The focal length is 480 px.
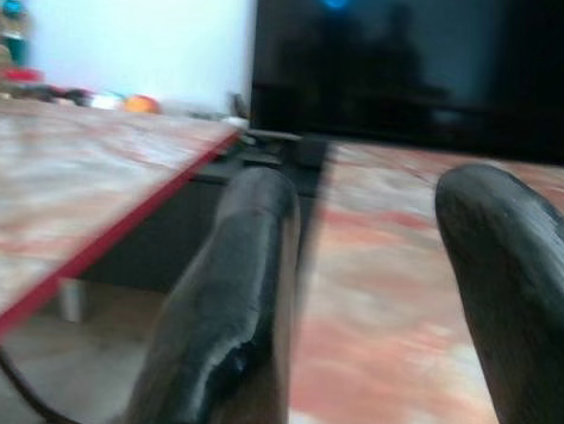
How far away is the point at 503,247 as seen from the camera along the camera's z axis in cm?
7.2

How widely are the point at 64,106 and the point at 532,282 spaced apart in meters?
0.963

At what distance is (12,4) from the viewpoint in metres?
1.422

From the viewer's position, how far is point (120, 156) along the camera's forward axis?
65.1 centimetres

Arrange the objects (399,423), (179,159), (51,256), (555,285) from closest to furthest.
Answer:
1. (555,285)
2. (399,423)
3. (51,256)
4. (179,159)

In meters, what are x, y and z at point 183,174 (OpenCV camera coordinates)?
(-0.125, -0.048, 0.620)

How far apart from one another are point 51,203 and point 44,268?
0.135m

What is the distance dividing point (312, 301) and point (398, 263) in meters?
0.118

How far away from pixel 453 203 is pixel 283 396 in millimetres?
47

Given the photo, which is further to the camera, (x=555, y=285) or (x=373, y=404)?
(x=373, y=404)

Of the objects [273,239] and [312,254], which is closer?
[273,239]

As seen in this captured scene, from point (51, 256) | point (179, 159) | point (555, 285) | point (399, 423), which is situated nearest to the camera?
point (555, 285)

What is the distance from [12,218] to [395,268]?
1.118 feet

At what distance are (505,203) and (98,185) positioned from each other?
51.4 centimetres

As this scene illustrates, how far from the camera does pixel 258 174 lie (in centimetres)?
9.8

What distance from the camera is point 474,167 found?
9.5 cm

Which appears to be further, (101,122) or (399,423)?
(101,122)

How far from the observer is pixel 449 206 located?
0.304 feet

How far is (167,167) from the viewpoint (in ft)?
2.051

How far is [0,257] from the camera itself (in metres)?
0.363

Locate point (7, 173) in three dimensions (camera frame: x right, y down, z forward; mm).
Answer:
(-301, -43, 538)

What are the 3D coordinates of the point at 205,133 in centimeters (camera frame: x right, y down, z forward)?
(-13.0, -13.2, 82.2)

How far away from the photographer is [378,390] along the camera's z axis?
27.4 centimetres
